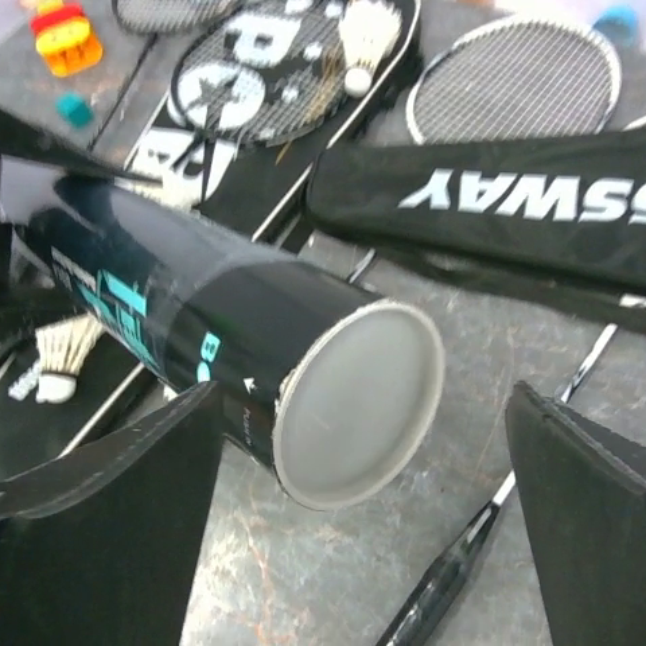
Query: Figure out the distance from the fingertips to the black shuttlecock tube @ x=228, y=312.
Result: That's about 2.2 in.
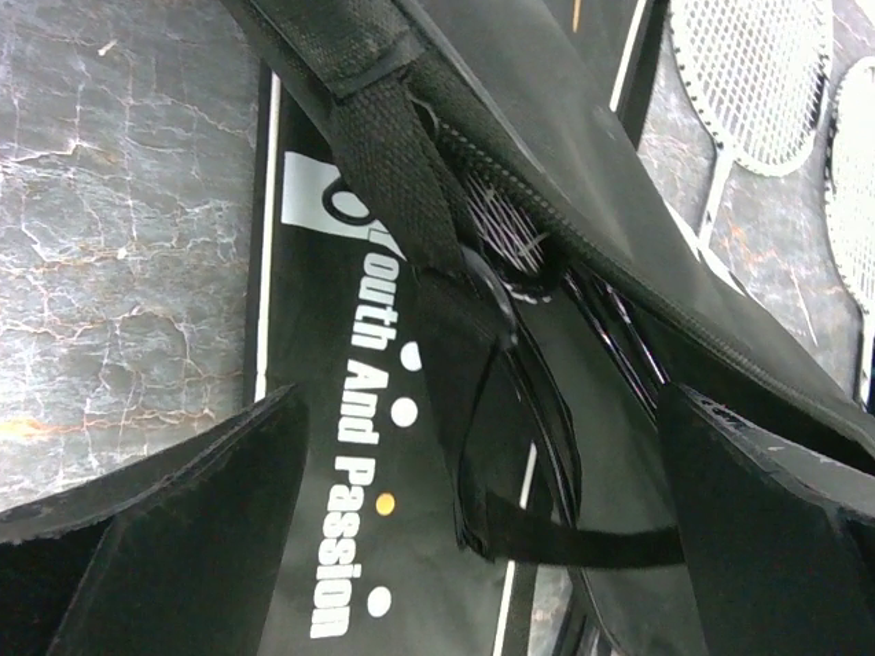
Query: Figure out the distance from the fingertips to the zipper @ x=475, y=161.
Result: That's about 2.6 in.
